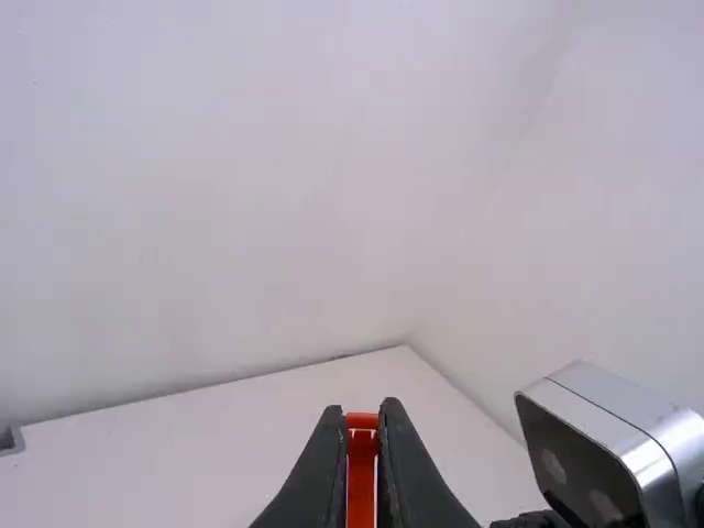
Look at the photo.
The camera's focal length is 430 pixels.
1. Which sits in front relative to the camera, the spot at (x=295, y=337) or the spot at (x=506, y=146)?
The spot at (x=295, y=337).
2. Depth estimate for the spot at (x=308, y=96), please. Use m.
Approximately 0.493 m.
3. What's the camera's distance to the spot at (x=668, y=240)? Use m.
Approximately 0.730 m.
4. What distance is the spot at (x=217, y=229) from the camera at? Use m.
Approximately 0.504 m.
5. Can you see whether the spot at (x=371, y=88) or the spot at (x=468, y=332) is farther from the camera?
The spot at (x=468, y=332).
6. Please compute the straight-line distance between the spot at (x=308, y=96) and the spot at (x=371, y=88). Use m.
Approximately 0.101 m.
